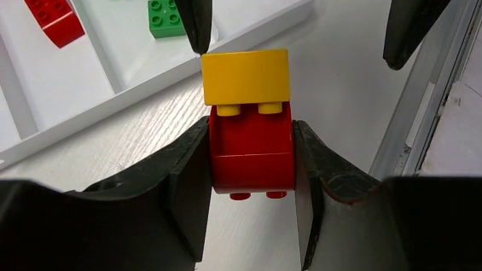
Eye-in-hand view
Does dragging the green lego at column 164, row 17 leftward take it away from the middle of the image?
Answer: yes
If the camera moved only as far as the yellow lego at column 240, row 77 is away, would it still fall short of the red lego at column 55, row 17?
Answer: yes
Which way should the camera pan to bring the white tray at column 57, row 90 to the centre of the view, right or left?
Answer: left
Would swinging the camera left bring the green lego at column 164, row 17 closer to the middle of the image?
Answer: yes
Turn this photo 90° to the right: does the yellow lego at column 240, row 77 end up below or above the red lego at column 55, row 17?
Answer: below
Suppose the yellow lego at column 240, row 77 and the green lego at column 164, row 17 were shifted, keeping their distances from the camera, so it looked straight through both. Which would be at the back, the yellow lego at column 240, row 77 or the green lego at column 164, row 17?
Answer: the green lego
